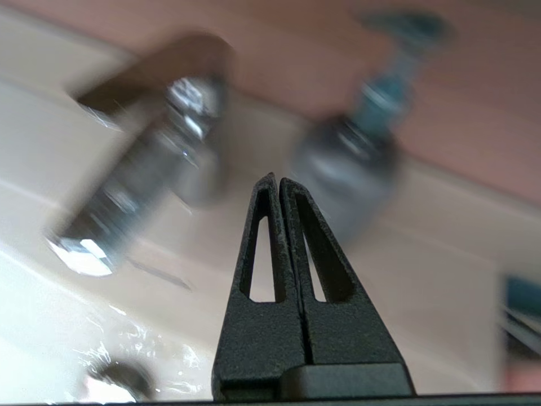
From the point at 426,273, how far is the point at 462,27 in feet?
0.688

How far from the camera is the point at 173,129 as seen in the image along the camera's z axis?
0.259 m

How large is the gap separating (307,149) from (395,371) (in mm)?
182

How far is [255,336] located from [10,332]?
1.332 ft

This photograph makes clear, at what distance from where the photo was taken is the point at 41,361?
353mm

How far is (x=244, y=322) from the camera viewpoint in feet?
0.252

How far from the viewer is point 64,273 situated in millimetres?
382

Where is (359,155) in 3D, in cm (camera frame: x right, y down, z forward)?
(5.5, -3.0, 22.9)

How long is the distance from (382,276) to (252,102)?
0.637ft

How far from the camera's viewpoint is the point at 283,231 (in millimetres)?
104

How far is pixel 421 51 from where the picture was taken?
18.3cm

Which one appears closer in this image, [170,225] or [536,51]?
[536,51]

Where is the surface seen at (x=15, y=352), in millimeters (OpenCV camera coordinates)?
(-260, 152, 351)

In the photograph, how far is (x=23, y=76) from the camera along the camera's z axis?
1.248 ft

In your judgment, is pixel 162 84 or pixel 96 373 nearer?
pixel 162 84

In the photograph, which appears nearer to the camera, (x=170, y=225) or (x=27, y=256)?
(x=170, y=225)

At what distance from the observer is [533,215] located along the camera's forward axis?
0.304m

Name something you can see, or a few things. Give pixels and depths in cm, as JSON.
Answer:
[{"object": "chrome faucet", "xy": [146, 163], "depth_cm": 24.6}, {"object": "round chrome drain plug", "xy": [117, 383], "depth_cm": 35.2}]
